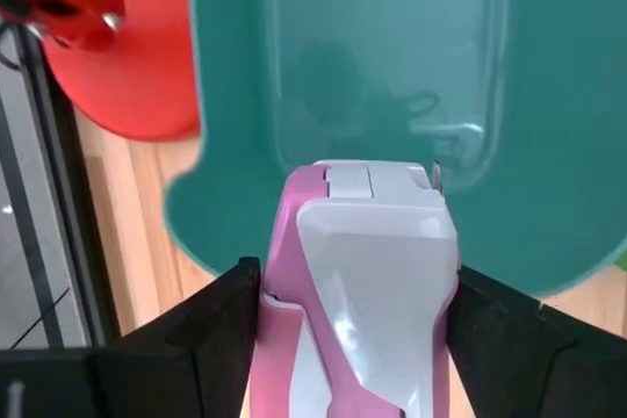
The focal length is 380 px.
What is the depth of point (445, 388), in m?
0.091
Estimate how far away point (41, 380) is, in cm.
3.4
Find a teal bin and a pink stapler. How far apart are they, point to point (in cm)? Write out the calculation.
Teal bin: at (524, 91), depth ≈ 20.8 cm
Pink stapler: at (361, 279), depth ≈ 8.2 cm
Difference across the image ≈ 13.4 cm
Depth difference = 20.8 − 8.2 = 12.6 cm
Distance = √(difference across the image² + depth difference²) = √(13.4² + 12.6²) = 18.4 cm
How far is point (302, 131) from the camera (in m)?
0.249
